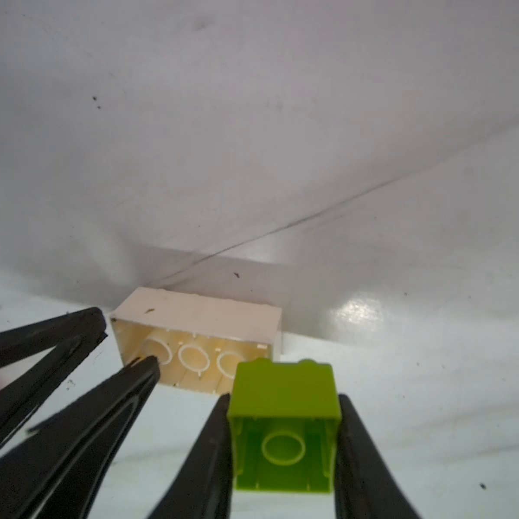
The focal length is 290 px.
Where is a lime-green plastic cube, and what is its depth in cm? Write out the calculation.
Pixel: (283, 409)
Opposite edges: (230, 423), (338, 427)
Apparent size = √((338 - 230)² + (427 - 423)²) = 108 px
Real size ≈ 3.0 cm
Depth = focal length × real size / apparent size = 290 × 3.0 / 108 = 8.1 cm
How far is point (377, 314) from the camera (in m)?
0.117
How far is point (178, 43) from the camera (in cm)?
9.4
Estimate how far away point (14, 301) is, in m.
0.152
